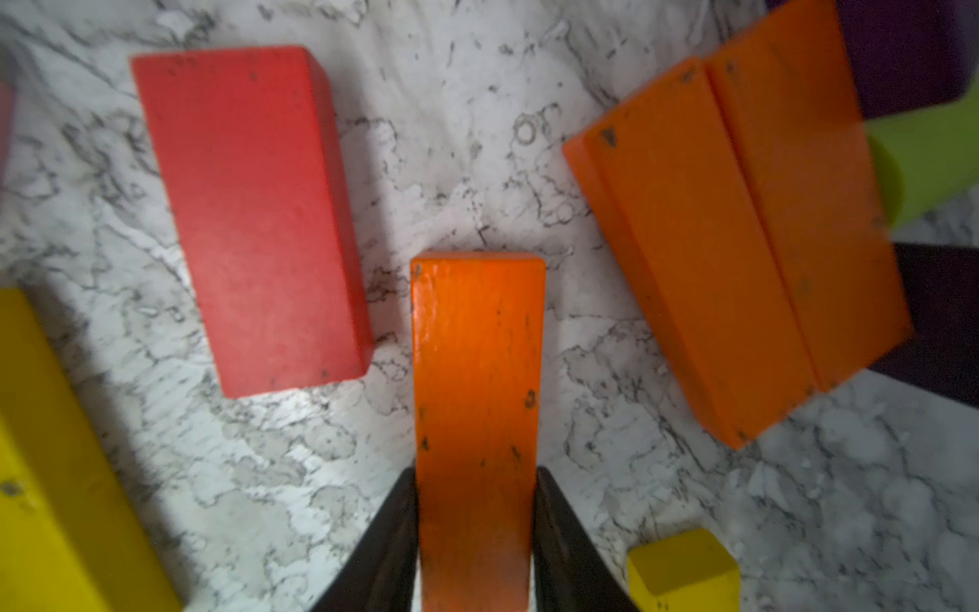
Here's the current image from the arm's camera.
jaw alignment to the red bar at 239,107	4 centimetres to the left, 9 centimetres up
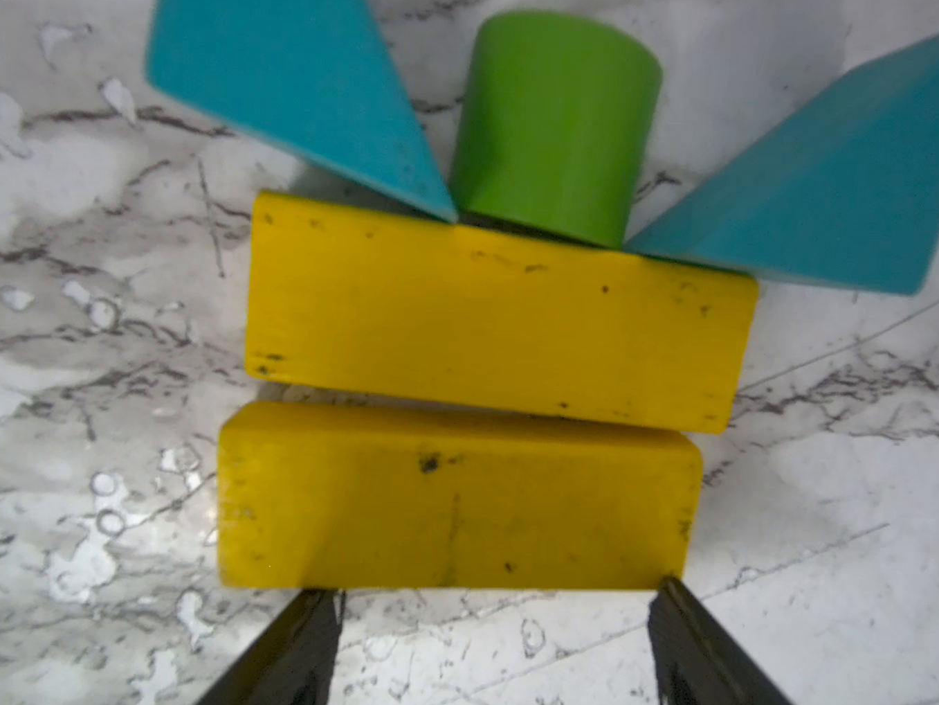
jaw alignment to the yellow bar at 392,304	2 centimetres to the left, 6 centimetres up
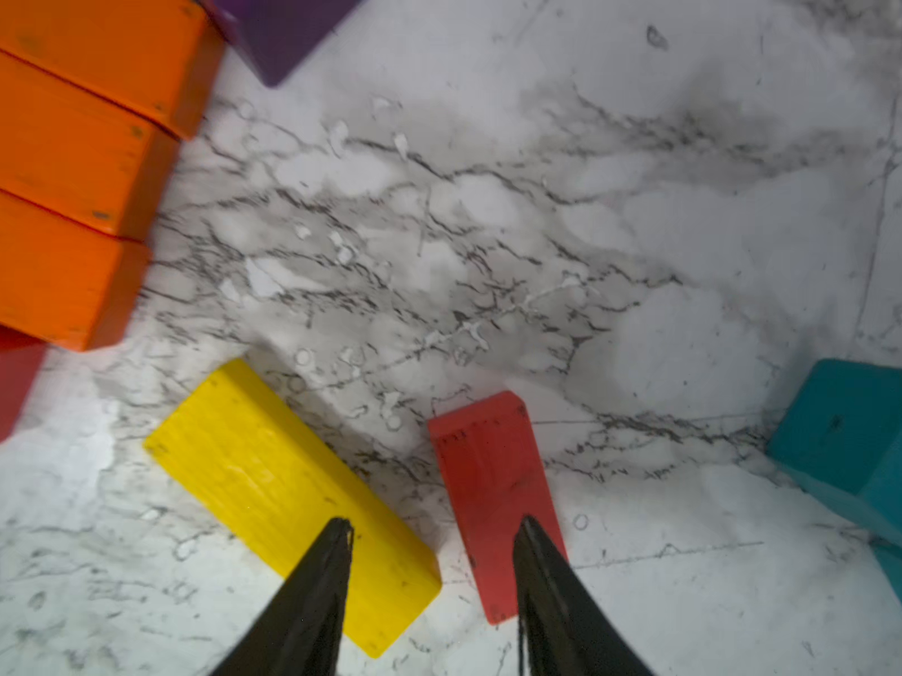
jaw alignment to the orange bar at 3,259	11 centimetres to the left, 6 centimetres up
